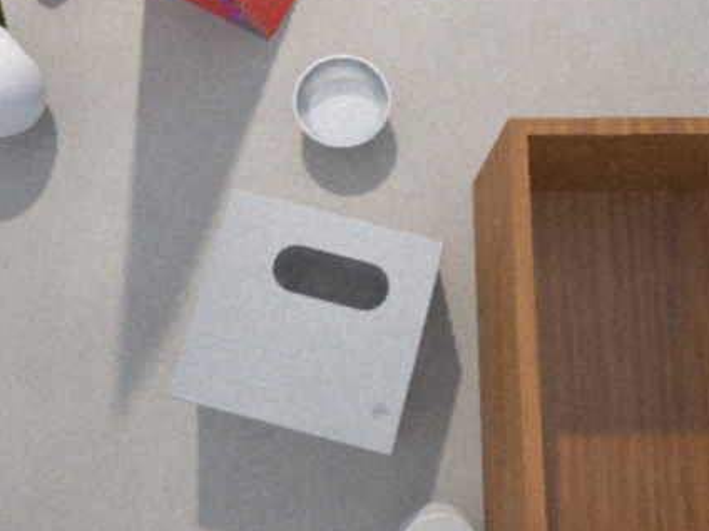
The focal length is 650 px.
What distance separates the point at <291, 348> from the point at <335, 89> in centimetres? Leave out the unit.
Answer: 15.2
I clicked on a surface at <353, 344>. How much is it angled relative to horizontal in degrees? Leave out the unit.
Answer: 0
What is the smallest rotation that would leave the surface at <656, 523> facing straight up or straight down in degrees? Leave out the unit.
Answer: 0
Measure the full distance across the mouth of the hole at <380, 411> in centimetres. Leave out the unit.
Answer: 0.8
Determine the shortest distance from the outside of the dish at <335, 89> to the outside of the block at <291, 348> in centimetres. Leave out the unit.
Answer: 4.0
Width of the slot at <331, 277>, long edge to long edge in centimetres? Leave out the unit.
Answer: 2.3
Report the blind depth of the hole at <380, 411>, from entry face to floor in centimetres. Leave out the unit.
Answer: 0.4
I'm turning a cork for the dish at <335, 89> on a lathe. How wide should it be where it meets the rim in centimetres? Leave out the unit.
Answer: 4.9
